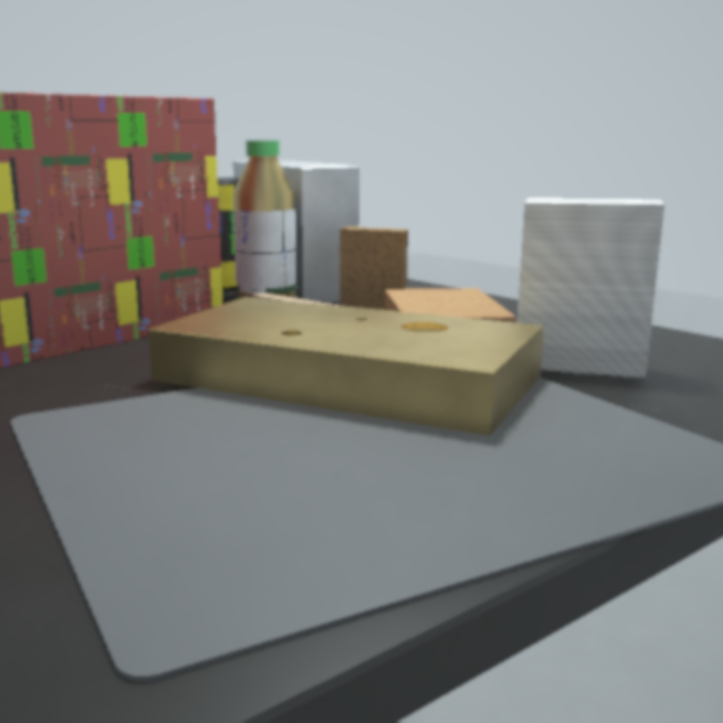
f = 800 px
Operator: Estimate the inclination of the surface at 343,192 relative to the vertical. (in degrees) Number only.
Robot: 0
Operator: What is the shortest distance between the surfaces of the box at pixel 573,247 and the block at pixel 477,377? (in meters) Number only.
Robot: 0.018
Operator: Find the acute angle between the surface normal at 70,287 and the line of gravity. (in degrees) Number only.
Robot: 90
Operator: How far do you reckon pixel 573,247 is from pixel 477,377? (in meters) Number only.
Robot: 0.147
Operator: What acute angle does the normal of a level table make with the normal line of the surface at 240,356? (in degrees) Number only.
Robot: 90
